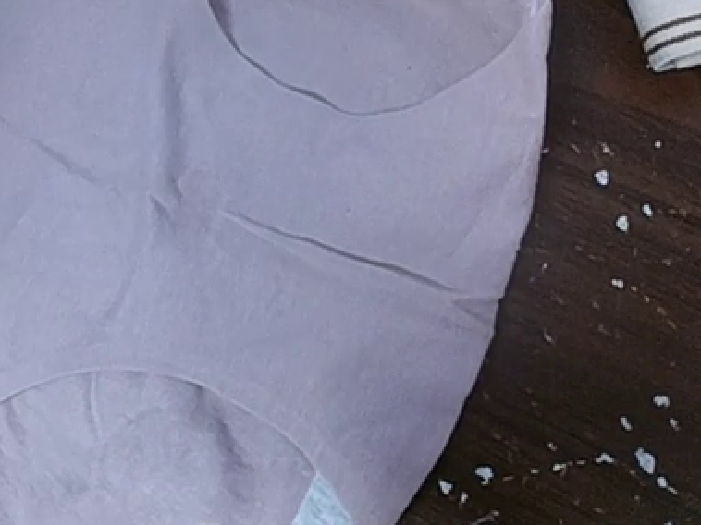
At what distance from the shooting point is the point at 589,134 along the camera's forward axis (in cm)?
14.5

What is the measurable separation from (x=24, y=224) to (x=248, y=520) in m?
0.105

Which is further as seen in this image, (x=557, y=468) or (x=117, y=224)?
(x=117, y=224)

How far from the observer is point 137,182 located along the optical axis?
0.162 meters

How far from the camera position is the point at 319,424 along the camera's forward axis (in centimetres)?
14.8

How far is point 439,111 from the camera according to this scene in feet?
0.496

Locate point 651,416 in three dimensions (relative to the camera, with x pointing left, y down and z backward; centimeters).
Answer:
(-7.2, 3.8, -13.6)

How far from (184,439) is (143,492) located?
20 millimetres

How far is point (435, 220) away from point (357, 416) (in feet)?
0.165

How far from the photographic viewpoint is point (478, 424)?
143mm

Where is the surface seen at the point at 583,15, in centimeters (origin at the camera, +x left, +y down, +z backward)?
(-6.1, -6.4, -14.8)

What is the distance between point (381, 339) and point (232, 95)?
7.5 cm

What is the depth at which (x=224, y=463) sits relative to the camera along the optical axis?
5.93 inches

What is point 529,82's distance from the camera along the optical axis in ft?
0.487

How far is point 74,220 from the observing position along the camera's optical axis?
164 mm

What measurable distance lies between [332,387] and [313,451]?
0.017 m

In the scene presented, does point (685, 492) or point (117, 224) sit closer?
point (685, 492)

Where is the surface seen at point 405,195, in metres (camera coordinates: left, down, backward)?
(-0.013, -0.016, -0.150)

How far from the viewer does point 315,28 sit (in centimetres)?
15.9

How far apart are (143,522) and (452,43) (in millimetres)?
150

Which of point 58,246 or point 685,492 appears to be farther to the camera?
point 58,246
